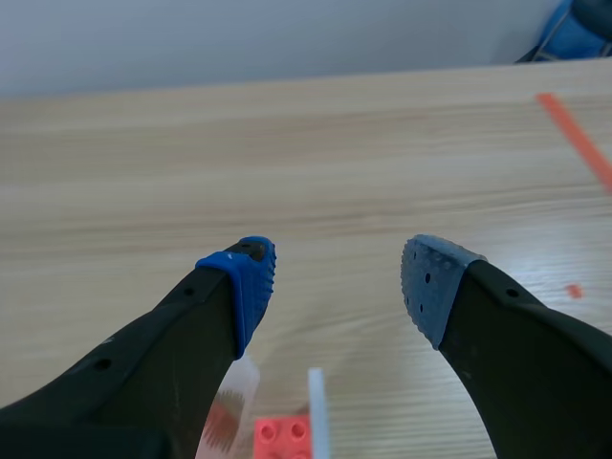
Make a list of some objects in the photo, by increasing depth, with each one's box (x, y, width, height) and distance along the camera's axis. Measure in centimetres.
red toy brick: [253, 415, 59, 44], 18.8 cm
white plastic stick: [308, 368, 23, 91], 21.8 cm

